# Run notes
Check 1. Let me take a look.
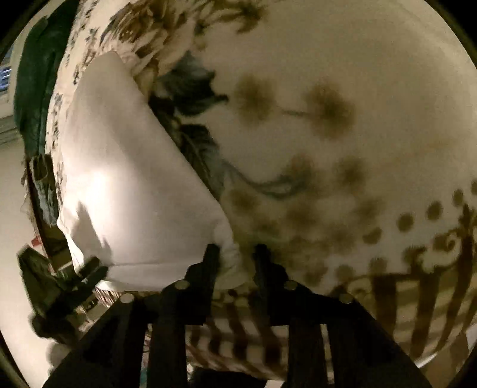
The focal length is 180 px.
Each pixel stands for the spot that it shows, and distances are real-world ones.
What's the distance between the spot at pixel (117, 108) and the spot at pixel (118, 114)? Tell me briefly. My estimate is 0.5 cm.
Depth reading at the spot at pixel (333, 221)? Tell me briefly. The spot at pixel (333, 221) sits about 8.3 cm away.
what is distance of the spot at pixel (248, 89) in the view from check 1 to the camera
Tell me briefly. About 7.5 cm from the camera.
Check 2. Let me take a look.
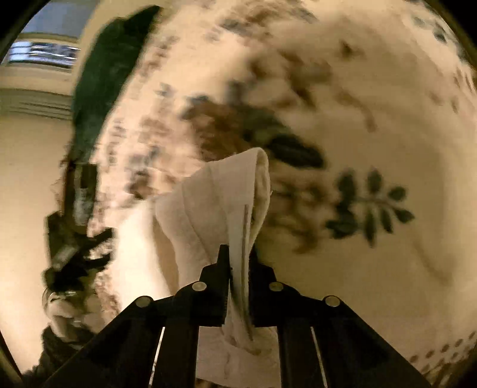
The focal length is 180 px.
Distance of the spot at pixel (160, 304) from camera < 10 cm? yes
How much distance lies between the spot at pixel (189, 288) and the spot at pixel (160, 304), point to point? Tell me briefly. My estimate is 1.5 cm.
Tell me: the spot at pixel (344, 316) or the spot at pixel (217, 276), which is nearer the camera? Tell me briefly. The nearer one is the spot at pixel (344, 316).
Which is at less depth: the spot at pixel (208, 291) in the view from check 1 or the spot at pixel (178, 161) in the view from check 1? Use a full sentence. The spot at pixel (208, 291) in the view from check 1 is in front.
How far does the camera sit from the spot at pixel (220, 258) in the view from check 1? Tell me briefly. It's 11.2 cm away.
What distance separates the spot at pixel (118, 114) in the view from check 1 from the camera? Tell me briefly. 9.6 cm or so.
